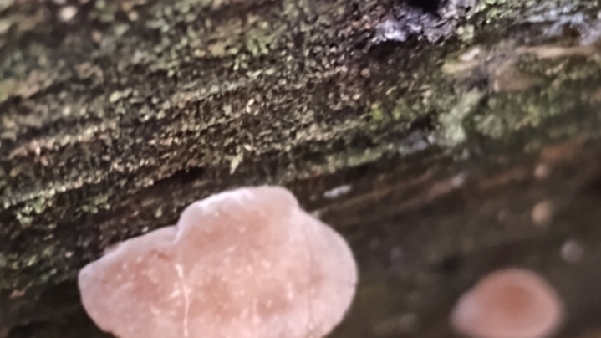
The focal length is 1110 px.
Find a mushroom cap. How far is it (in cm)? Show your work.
Position in the image: (224, 282)
Edge pixels: (84, 302), (354, 264)
Size in pixels = √((354 - 84)² + (302 - 264)²) = 273 px
Actual size ≈ 2.2 cm
Distance = focal length × actual size / size in pixels = 1110 × 2.2 / 273 = 8.9 cm
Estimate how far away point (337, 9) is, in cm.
7.8
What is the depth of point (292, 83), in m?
0.082
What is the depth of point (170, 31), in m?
0.075
